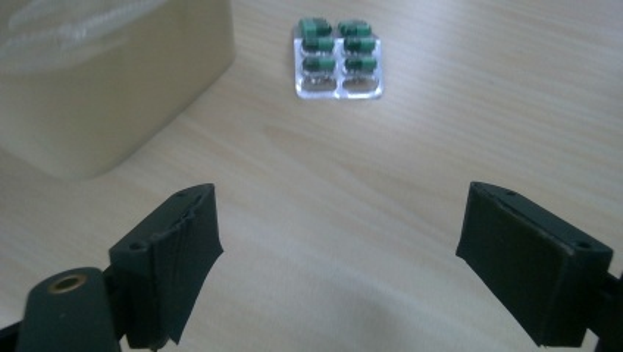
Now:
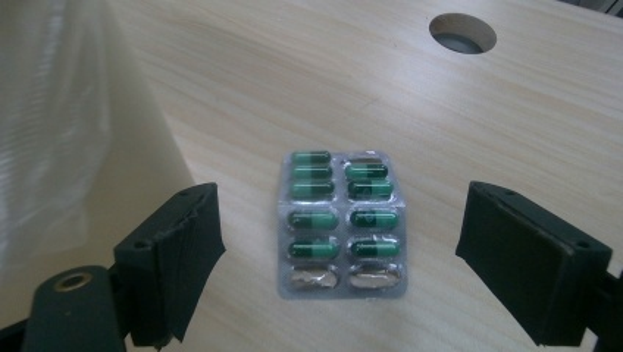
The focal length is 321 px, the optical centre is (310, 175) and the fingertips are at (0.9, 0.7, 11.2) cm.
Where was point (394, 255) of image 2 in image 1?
[374, 69]
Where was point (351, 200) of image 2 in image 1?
[343, 36]
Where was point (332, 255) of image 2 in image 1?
[332, 67]
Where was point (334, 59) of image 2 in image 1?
out of view
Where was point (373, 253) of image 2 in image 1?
[359, 65]
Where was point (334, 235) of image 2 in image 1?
[332, 56]
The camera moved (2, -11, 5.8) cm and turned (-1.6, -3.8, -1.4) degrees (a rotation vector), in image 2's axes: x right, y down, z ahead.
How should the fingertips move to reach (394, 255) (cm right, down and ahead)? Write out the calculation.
Match in image 1: (374, 69)
Lens distortion: small
Without the rotation = (374, 69) rotated by (1.6, 3.8, 1.4) degrees = (400, 59)
Disparity in y = 59 - 255 = -196 px
Pixels from centre = 59 - 175 = -116 px
Depth = (focal length * move down - pixels from centre * move ahead) / disparity = (321 * (-11) - (-116) * 5.8) / (-196) = (-3531 - (-672.8)) / (-196) = -2858.2 / (-196) = 14.6 cm
Right of the camera = (x - centre x) * depth / focal length = (394 - 310) * 14.6 / 321 = 3.8 cm
Down from the camera = (y - centre y) * depth / focal length = (255 - 175) * 14.6 / 321 = 3.6 cm
Offset = (right, down, depth) - fingertips = (3.8, 3.6, 14.6) - (0.9, 0.7, 11.2) = (2.9, 2.9, 3.4) cm
Would closing now pinch that exact spot? no
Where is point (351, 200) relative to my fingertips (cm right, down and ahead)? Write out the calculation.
Match in image 1: (343, 36)
Lens distortion: small
Without the rotation = (343, 36) rotated by (1.6, 3.8, 1.4) degrees = (369, 25)
Disparity in y = 25 - 200 = -175 px
Pixels from centre = 25 - 175 = -150 px
Depth = (focal length * move down - pixels from centre * move ahead) / disparity = (321 * (-11) - (-150) * 5.8) / (-175) = (-3531 - (-870)) / (-175) = -2661 / (-175) = 15.2 cm
Right of the camera = (x - centre x) * depth / focal length = (351 - 310) * 15.2 / 321 = 1.9 cm
Down from the camera = (y - centre y) * depth / focal length = (200 - 175) * 15.2 / 321 = 1.2 cm
Offset = (right, down, depth) - fingertips = (1.9, 1.2, 15.2) - (0.9, 0.7, 11.2) = (1.0, 0.5, 4.0) cm
Would closing now pinch that exact spot? no
